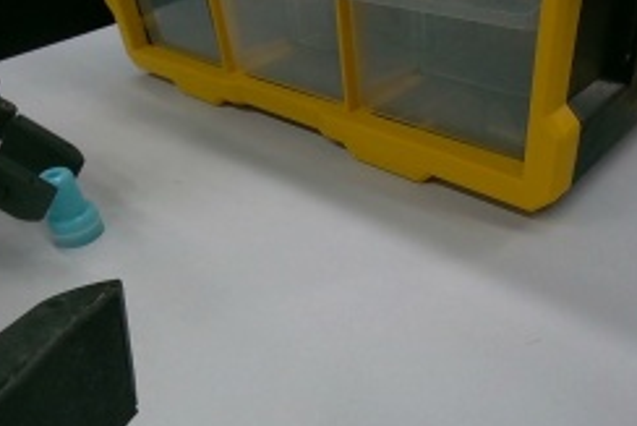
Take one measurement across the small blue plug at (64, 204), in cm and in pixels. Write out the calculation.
Physical size ≈ 4.2 cm
Endpoints: (47, 170), (85, 244)
Apparent size = √((85 - 47)² + (244 - 170)²) = 83 px
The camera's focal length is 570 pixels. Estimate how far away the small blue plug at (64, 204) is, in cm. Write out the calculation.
Depth = focal length × physical size / apparent size = 570 × 4.2 / 83 = 28.8 cm
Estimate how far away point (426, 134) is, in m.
0.301
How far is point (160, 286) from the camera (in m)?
0.264
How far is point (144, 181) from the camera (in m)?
0.344
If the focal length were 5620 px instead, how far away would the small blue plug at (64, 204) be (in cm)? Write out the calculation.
Depth = focal length × physical size / apparent size = 5620 × 4.2 / 83 = 284.4 cm
